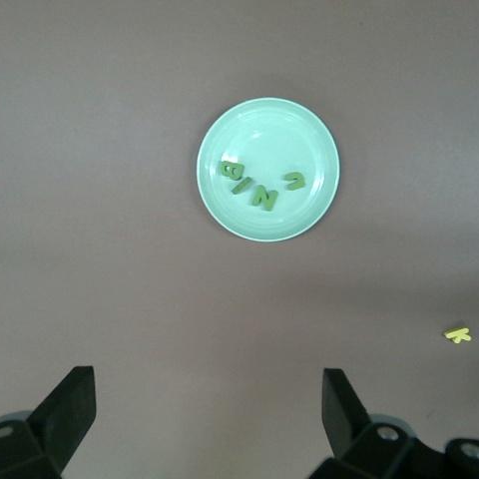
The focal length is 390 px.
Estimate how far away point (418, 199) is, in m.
0.565
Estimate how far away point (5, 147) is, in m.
0.580
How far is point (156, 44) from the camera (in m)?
0.546
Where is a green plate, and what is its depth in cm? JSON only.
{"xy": [267, 169], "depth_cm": 56.2}
